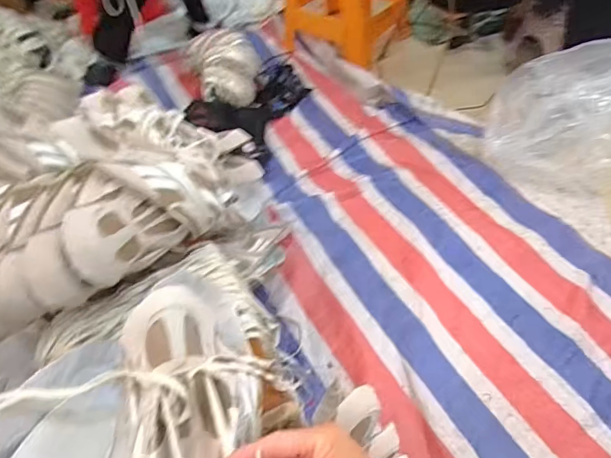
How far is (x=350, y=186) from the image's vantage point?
3.767 feet

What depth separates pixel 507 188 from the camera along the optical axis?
1.097 m

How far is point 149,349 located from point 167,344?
0.019 m

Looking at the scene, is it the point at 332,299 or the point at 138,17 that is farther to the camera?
the point at 138,17

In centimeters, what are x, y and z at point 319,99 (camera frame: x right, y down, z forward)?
(4.8, -41.8, 138.9)

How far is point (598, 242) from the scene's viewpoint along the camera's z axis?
96.0cm

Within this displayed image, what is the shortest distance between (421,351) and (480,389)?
0.412ft

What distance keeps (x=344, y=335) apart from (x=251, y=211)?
319 mm

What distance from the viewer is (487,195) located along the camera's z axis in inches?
43.06

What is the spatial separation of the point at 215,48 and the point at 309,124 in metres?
0.342

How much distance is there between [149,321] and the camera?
44.0cm

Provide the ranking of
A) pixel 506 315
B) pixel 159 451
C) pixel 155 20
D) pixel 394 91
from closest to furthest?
pixel 159 451 → pixel 506 315 → pixel 394 91 → pixel 155 20

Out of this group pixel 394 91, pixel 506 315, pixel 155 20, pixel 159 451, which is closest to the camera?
pixel 159 451

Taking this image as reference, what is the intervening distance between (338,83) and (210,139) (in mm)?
758

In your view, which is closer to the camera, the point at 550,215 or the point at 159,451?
the point at 159,451

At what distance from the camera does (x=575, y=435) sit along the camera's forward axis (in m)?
0.732

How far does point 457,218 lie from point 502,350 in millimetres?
346

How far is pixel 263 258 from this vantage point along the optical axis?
90.6cm

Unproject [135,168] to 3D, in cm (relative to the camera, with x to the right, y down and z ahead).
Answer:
(-21.8, -7.8, 57.8)

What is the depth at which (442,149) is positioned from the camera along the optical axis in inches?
46.64

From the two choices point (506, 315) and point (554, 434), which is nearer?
point (554, 434)

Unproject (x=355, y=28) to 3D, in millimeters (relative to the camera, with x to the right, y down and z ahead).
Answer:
(170, -677, 1449)

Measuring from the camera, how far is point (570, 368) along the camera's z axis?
798 millimetres
